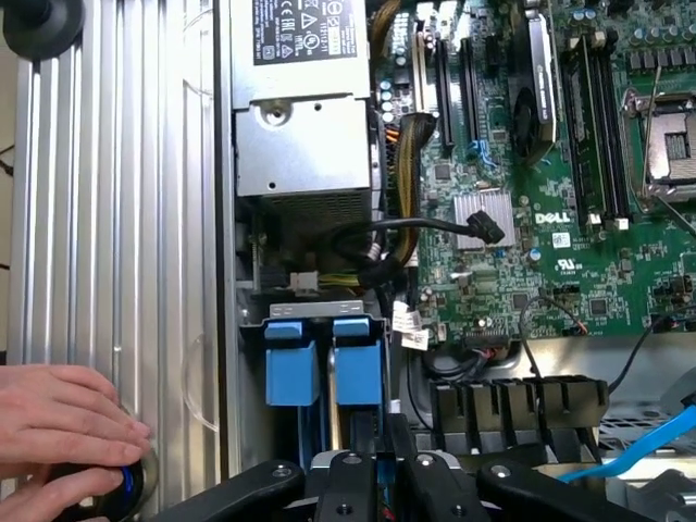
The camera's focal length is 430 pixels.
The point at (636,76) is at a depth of 34.0 centimetres.
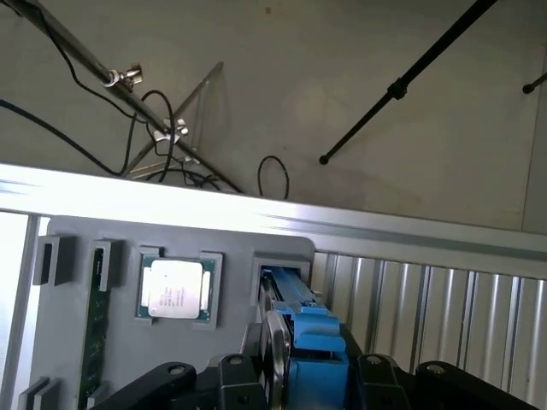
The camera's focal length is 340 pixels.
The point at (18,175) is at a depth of 26.2 centimetres.
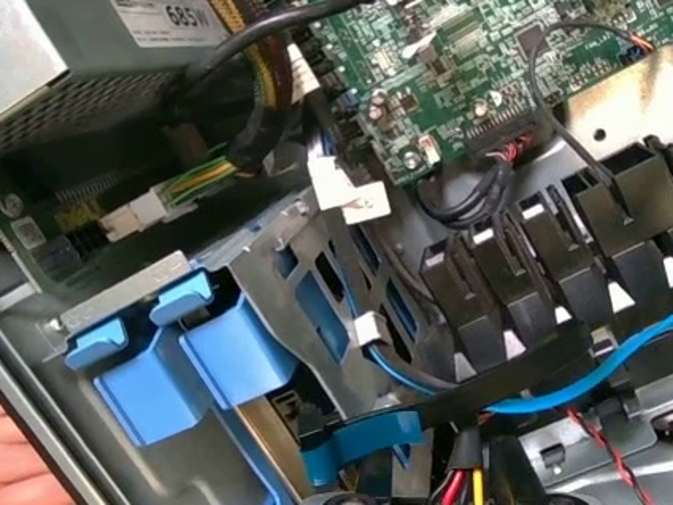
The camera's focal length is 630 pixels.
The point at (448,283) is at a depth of 22.7 centimetres.
